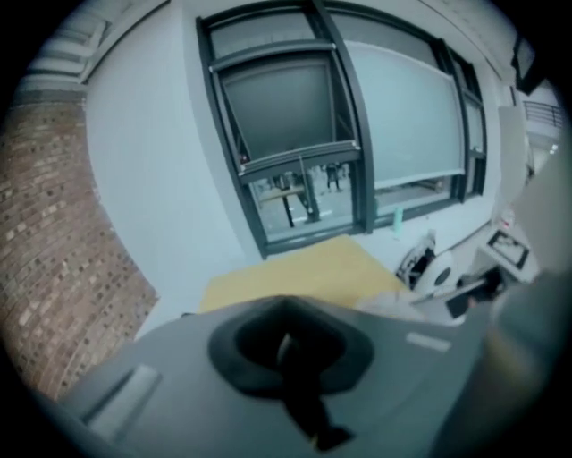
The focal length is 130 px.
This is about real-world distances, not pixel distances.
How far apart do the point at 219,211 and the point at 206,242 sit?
0.736 ft

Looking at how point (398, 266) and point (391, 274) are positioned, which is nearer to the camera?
point (391, 274)

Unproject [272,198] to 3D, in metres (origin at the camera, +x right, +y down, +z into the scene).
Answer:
(-0.131, -0.267, 1.144)

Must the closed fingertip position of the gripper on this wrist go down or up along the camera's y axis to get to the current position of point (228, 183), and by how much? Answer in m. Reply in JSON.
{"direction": "up", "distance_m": 0.323}

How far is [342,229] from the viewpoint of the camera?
115.8 centimetres

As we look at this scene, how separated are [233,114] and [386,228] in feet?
5.181

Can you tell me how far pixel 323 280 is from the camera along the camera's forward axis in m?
0.367

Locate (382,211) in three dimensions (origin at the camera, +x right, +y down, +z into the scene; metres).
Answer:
(0.922, -0.170, 1.151)

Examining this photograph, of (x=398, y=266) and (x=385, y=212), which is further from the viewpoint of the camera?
(x=385, y=212)

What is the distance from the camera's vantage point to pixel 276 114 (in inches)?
33.14

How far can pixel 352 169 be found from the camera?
0.988 m

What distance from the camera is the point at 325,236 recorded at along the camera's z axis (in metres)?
1.139

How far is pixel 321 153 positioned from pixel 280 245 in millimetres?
772

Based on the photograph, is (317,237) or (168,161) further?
(317,237)

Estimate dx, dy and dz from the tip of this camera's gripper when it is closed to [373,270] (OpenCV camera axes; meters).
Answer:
(0.239, 0.067, 0.232)

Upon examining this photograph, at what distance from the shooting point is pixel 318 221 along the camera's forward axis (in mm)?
1260

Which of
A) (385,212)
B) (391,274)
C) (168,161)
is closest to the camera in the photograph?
(391,274)

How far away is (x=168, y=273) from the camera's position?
82.9 cm

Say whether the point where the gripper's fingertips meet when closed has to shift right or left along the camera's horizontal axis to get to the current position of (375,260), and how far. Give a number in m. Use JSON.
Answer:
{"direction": "right", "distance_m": 0.267}

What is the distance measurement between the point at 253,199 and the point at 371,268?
1005 millimetres

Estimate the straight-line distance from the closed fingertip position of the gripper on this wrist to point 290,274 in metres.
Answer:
0.329

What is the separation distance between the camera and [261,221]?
1.217 meters

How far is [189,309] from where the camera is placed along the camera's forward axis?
103.8 centimetres

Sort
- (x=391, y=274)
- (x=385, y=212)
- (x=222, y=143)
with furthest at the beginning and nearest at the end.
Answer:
1. (x=385, y=212)
2. (x=222, y=143)
3. (x=391, y=274)

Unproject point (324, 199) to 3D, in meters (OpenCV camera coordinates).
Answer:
(0.334, -0.267, 1.162)

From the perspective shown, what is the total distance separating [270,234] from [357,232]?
803mm

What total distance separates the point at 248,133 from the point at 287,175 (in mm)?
462
